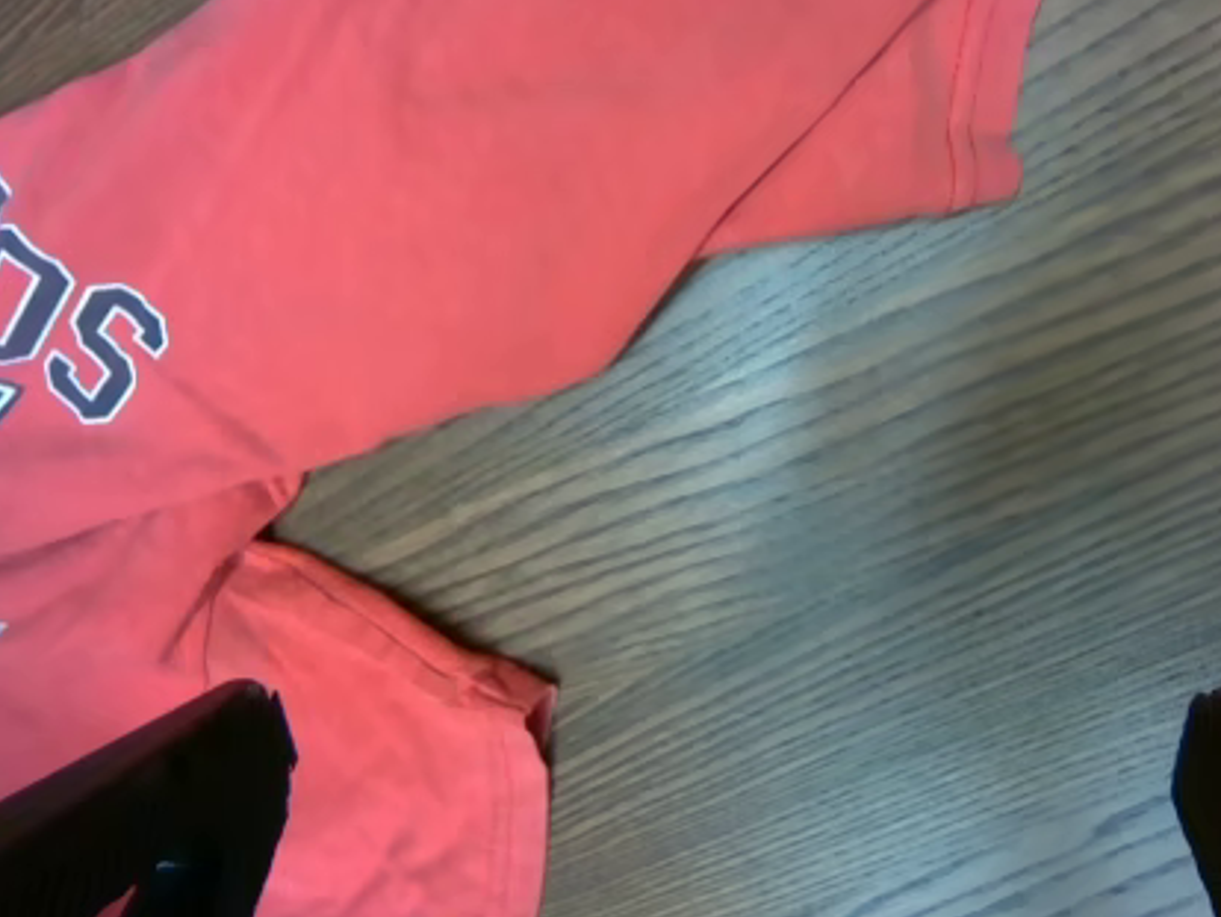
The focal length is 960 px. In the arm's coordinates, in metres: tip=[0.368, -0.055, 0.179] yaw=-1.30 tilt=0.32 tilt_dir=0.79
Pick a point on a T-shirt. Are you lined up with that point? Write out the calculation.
T-shirt: at (567, 75)
Going straight down, the gripper lands at: (842, 411)
Gap right in the image ≈ -0.082 m
Gap up in the image ≈ 0.097 m
Image right, in the arm's axes = (cos(yaw), sin(yaw)) = (cos(-1.30), sin(-1.30)) = (0.267, -0.964)
Image up, in the arm's axes = (-sin(yaw), cos(yaw)) = (0.964, 0.267)
Move = gap right × image right + gap up × image up = -0.082 × (0.267, -0.964) + 0.097 × (0.964, 0.267) = (0.072, 0.105) m
New position = tip + move = (0.368, -0.055) + (0.072, 0.105) = (0.440, 0.050) m
Length of the move = √(0.072² + 0.105²) = 0.127 m
Lined up (within 0.02 m)? 0.127 ≥ 0.02, so no
